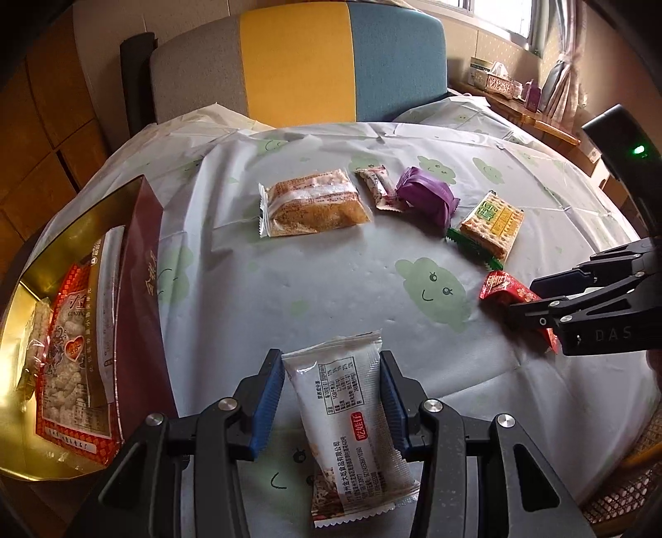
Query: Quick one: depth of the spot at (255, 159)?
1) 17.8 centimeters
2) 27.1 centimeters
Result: 2
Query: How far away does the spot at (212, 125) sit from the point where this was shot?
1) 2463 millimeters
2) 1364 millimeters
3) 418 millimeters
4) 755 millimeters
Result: 3
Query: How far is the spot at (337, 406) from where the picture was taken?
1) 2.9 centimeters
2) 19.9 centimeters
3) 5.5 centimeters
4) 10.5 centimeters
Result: 4
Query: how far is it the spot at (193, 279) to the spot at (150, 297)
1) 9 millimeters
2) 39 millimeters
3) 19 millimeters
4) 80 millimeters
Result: 2
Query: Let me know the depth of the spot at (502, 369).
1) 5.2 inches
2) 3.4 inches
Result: 1
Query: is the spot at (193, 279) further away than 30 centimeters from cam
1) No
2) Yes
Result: 1
